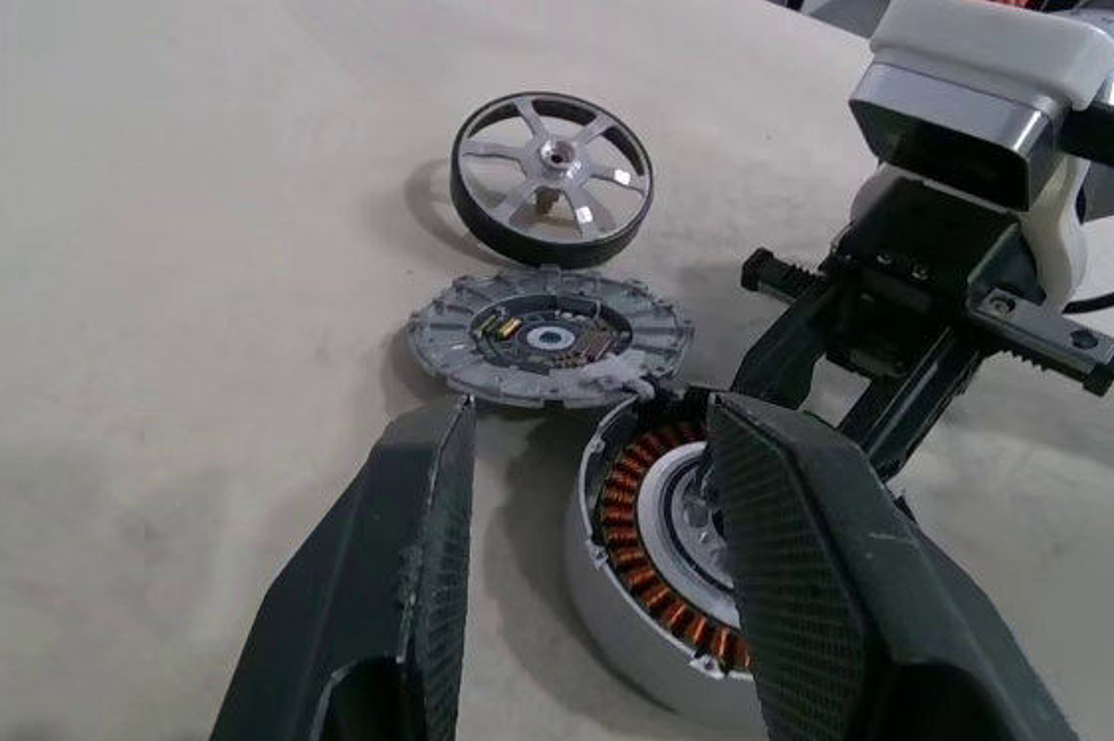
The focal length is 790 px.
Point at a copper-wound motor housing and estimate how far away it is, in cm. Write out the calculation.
Pixel: (647, 557)
Edge pixels: (622, 407), (675, 709)
Apparent size = sqrt((675 - 622)^2 + (709 - 407)^2) = 307 px
Real size: about 7.6 cm
Depth = focal length * real size / apparent size = 790 * 7.6 / 307 = 19.6 cm
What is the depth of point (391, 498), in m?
0.073
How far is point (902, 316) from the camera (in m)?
0.217
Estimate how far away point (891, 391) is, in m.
0.204
